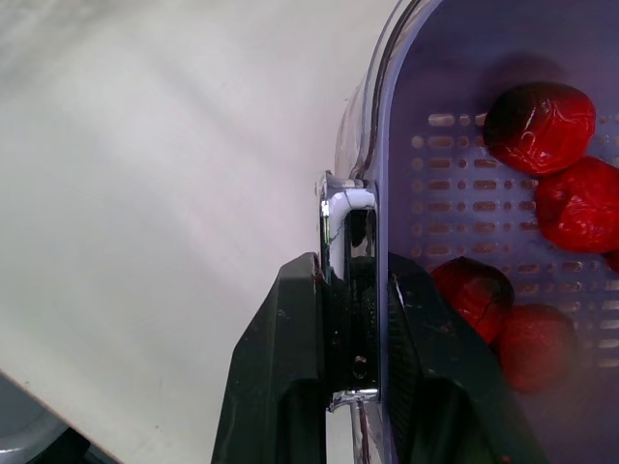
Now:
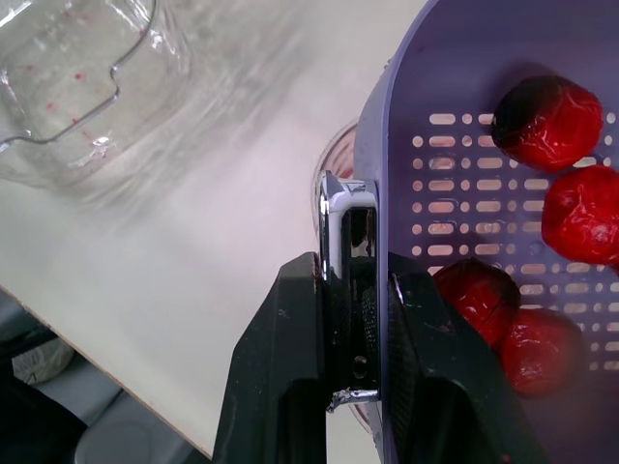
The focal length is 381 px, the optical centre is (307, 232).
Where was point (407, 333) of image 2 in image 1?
on the gripper
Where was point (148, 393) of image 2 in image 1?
[16, 375]
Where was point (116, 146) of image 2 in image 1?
out of view
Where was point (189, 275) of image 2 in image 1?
[91, 202]
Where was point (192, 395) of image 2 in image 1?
[90, 383]
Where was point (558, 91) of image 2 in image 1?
moved
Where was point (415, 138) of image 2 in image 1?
moved
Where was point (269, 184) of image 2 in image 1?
[243, 66]
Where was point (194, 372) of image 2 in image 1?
[95, 351]
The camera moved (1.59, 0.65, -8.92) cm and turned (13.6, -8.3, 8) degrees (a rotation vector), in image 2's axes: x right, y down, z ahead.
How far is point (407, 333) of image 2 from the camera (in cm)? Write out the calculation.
Same point in image 1: it moves with the camera, so can't triangulate
Depth by eye ~ 6.2 cm
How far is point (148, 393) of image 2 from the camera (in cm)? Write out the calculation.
Same point in image 1: (16, 375)
Lens distortion: small
Without the rotation = (16, 375) rotated by (-13.6, 8.3, -8) degrees = (92, 509)
Disparity in y = 509 - 393 = 116 px
Pixels from centre = 509 - 232 = 277 px
Depth = (focal length * move down - pixels from centre * move ahead) / disparity = (381 * 0.65 - 277 * (-8.92)) / 116 = (247.65 - (-2470.84)) / 116 = 2718.49 / 116 = 23.4 cm
